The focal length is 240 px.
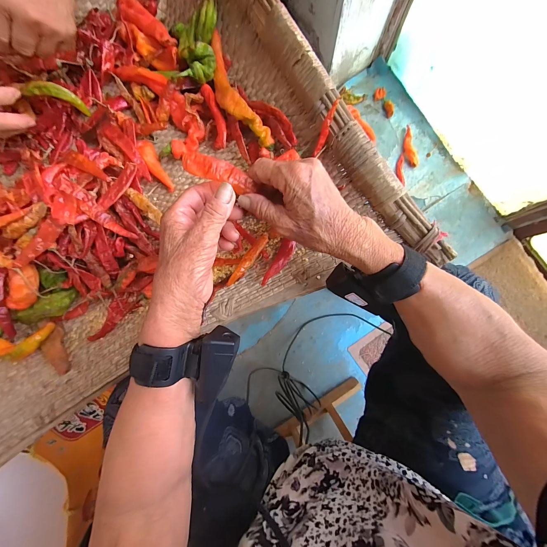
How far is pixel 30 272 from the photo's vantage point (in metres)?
0.30

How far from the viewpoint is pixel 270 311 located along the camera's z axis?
0.72m

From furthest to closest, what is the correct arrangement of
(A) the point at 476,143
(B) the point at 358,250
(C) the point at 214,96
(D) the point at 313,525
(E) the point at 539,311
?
(A) the point at 476,143 > (E) the point at 539,311 > (C) the point at 214,96 > (D) the point at 313,525 > (B) the point at 358,250

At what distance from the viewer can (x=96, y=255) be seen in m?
0.31

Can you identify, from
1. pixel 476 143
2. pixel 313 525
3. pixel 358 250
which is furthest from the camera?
pixel 476 143

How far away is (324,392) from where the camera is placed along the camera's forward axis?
674 millimetres

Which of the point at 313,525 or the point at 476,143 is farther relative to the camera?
the point at 476,143

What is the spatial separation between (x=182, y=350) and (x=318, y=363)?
21.68 inches

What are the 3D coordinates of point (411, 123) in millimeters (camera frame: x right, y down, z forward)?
(445, -487, 780)

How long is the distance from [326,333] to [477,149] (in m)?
0.80

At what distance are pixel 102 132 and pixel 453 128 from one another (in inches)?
42.33

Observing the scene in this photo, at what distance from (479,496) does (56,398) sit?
52.0 centimetres

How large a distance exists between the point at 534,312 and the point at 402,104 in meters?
0.73

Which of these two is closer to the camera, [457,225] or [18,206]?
[18,206]

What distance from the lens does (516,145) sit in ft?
2.32

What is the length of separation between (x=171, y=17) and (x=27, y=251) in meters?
0.42

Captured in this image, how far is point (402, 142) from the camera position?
0.78m

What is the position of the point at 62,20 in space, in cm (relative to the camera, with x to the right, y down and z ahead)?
(-23.0, -27.5, 26.2)

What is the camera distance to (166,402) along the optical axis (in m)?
0.22

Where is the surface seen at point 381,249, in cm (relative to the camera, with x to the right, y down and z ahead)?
(9.6, -2.1, 21.4)

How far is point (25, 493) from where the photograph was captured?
1.808 ft

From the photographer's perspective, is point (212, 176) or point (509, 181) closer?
point (212, 176)

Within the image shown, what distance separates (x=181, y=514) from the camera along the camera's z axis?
23.2 centimetres
